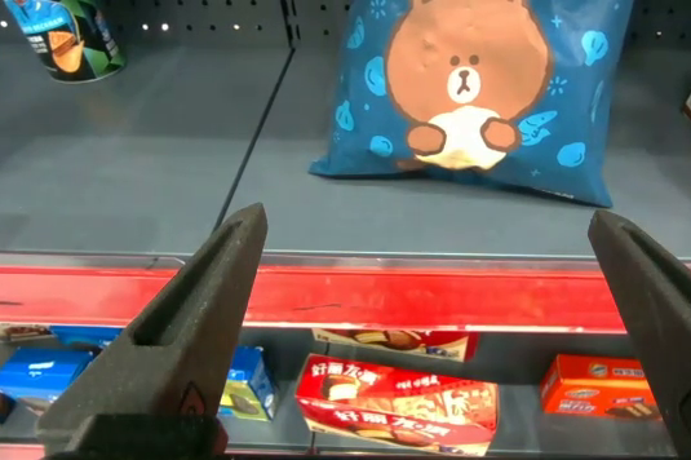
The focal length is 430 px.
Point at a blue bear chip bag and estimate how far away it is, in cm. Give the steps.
Location: (468, 78)
Opposite edges: (341, 73), (610, 102)
Size in the image = sqrt((610 - 341)**2 + (102 - 73)**2) = 271 px
Physical size ~ 16.0 cm
Depth = focal length * physical size / size in the image = 430 * 16.0 / 271 = 25.4 cm
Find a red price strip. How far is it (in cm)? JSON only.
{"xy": [416, 297], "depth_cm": 27.3}
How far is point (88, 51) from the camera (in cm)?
38.6
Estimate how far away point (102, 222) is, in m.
0.29
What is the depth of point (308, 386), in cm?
54.4
